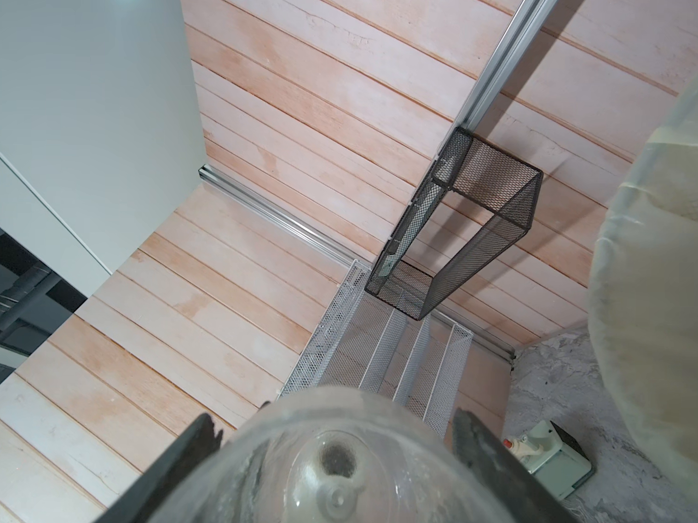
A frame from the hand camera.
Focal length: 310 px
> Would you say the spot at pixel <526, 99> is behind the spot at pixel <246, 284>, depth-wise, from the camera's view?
no
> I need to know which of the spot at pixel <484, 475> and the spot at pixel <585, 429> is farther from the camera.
the spot at pixel <585, 429>
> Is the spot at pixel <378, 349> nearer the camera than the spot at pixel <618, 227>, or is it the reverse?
the spot at pixel <618, 227>
